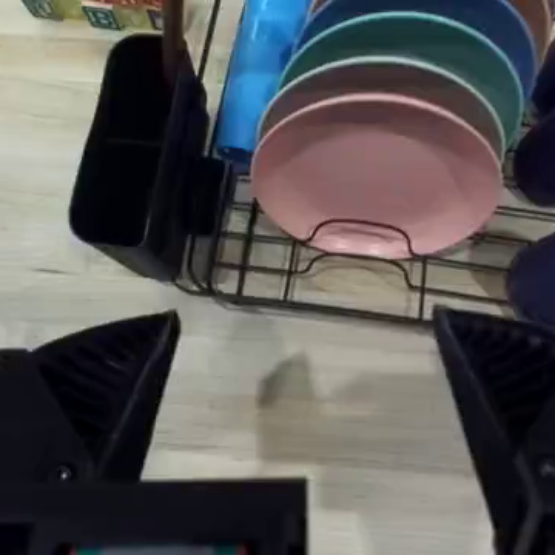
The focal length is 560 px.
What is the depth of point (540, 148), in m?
0.446
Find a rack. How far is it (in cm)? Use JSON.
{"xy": [255, 269], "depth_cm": 47.7}
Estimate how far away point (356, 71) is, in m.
0.342
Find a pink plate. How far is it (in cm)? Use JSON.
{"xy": [372, 159], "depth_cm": 39.8}
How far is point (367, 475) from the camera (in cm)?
43.4
